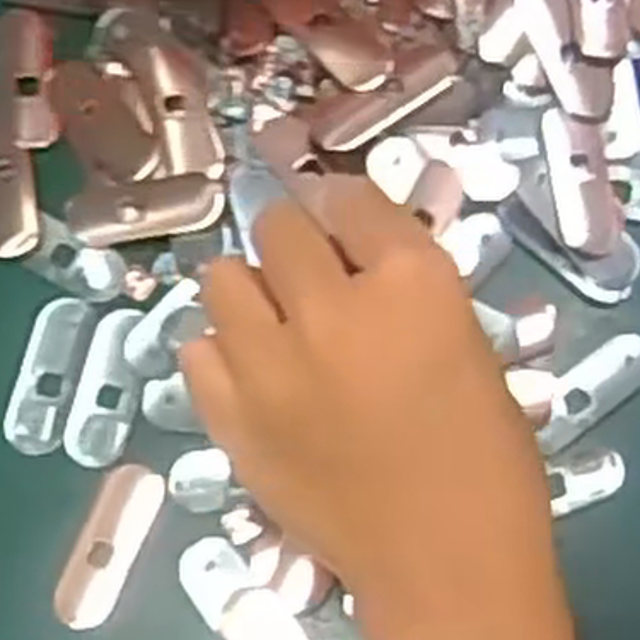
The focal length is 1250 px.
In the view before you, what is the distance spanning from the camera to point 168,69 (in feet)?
1.38

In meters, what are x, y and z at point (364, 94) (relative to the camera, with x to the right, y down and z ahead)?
(0.014, -0.072, 0.406)

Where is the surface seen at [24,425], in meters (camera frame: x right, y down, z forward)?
(-0.090, 0.032, 0.386)

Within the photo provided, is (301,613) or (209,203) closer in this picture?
(301,613)

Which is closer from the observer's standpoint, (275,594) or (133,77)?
(275,594)

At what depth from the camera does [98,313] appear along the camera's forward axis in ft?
1.30

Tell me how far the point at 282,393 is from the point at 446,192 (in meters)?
0.11

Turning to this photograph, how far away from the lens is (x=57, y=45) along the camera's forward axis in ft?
1.42

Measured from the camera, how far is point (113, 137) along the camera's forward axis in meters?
0.42

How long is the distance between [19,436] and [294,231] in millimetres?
112

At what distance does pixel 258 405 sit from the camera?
0.32m

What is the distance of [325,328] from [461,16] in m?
0.15

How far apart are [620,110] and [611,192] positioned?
0.089 feet

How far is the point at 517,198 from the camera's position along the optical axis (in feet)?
1.31

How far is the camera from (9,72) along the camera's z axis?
0.43 metres

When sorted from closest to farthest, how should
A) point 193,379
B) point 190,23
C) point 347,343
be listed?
point 347,343
point 193,379
point 190,23

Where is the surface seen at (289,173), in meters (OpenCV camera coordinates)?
(-0.010, -0.047, 0.406)

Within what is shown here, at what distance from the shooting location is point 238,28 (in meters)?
0.42

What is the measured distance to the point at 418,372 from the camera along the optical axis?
30.2cm

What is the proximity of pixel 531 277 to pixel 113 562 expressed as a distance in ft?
0.51

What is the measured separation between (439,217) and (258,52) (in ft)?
0.27

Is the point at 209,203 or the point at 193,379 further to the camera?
the point at 209,203

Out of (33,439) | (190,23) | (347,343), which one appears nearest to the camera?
(347,343)
